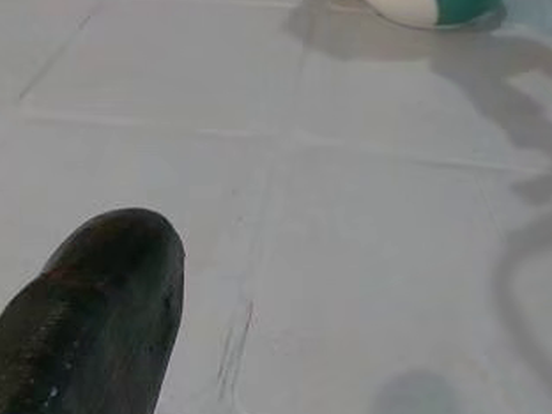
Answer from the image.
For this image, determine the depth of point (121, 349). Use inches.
3.2

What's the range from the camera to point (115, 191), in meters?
0.236

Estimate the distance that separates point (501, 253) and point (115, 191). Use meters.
0.122

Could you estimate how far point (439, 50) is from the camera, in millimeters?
293

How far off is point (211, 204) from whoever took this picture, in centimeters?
22.7

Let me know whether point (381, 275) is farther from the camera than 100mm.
yes

